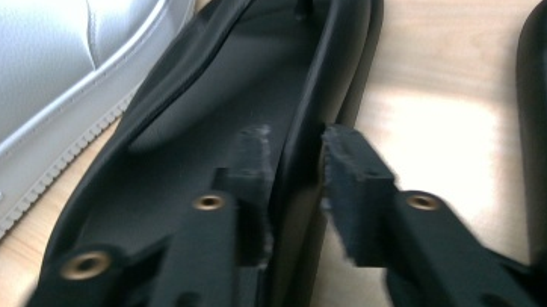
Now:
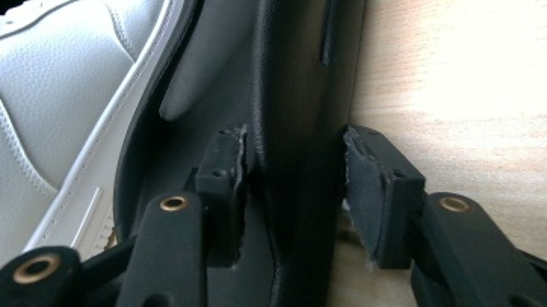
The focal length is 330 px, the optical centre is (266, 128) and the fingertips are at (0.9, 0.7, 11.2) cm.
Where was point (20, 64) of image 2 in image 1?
out of view
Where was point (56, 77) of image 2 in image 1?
[0, 61]
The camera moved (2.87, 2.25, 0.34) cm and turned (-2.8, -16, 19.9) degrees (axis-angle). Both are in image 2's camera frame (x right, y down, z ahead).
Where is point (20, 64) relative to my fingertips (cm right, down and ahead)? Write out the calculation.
In image 1: out of view, so can't triangulate
Depth by eye ≈ 15.6 cm
Right of the camera ≈ -11.8 cm
Down from the camera ≈ -3.1 cm
From the fingertips = (right, down, depth) - fingertips = (-11.8, -3.1, 15.6) - (0.9, 0.7, 11.2) = (-12.7, -3.8, 4.4) cm
If I closed now, would that point be between the fingertips? no
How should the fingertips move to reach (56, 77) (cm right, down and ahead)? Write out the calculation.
In image 1: (0, 61)
Lens distortion: small
Corrected for the turn = (0, 61) rotated by (2.8, 16, -19.9) degrees = (117, 122)
Parallax in x = 117 - 56 = 61 px
Pixels from centre = 117 - 266 = -149 px
Depth = (focal length * move right - pixels from centre * move ahead) / parallax = (330 * 2.87 - (-149) * 0.34) / 61 = (947.1 - (-50.66)) / 61 = 997.76 / 61 = 16.4 cm
Right of the camera ≈ -10.6 cm
Down from the camera ≈ -2.5 cm
From the fingertips = (right, down, depth) - fingertips = (-10.6, -2.5, 16.4) - (0.9, 0.7, 11.2) = (-11.5, -3.2, 5.2) cm
If I closed now, would that point be between the fingertips? no
